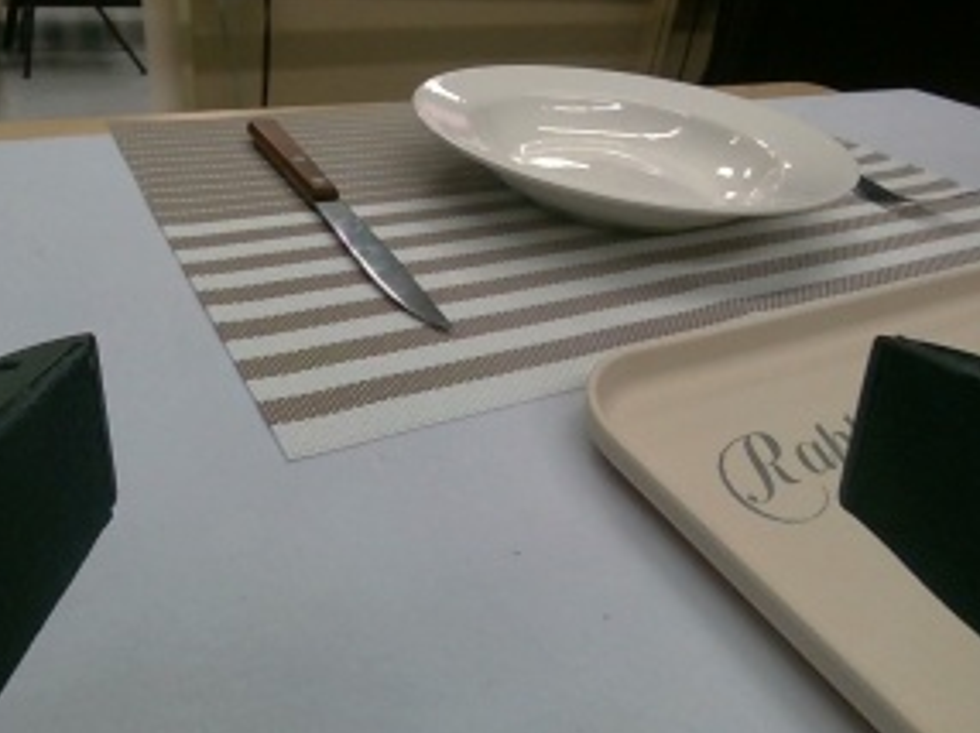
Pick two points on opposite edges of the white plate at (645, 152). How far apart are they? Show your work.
Real span ~ 19.2 cm
Edge pixels: (419, 115), (852, 187)
Apparent span = sqrt((852 - 419)**2 + (187 - 115)**2) = 439 px
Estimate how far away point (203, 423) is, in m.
0.209
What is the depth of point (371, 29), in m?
1.571
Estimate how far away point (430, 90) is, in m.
0.386
